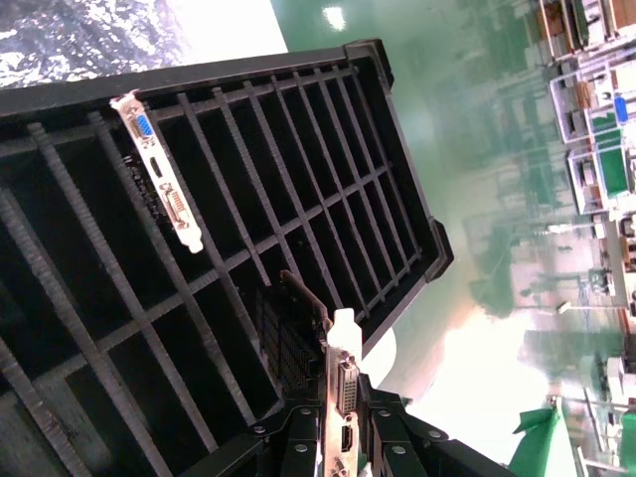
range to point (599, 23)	5.20 m
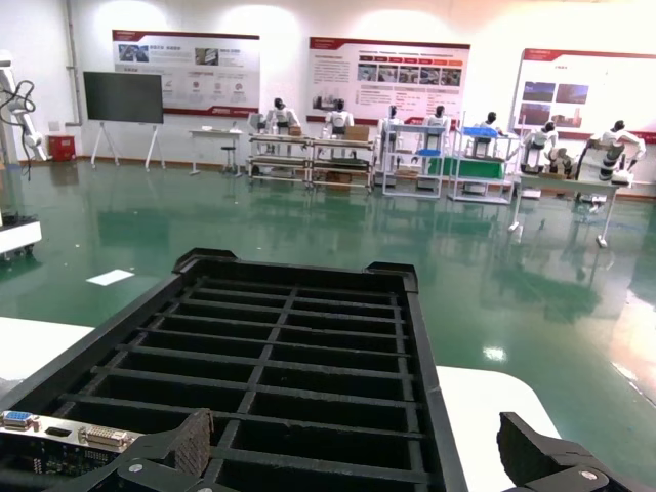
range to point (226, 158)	7.58 m
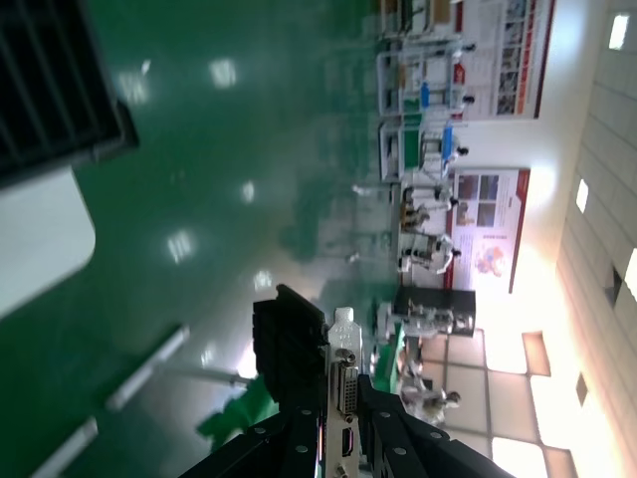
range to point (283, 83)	3.05 m
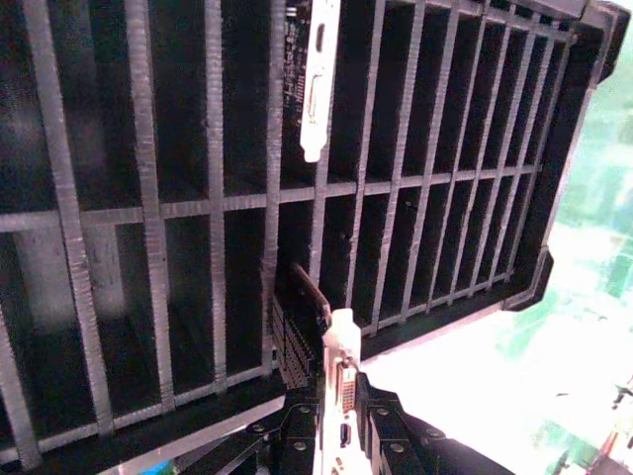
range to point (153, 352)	0.25 m
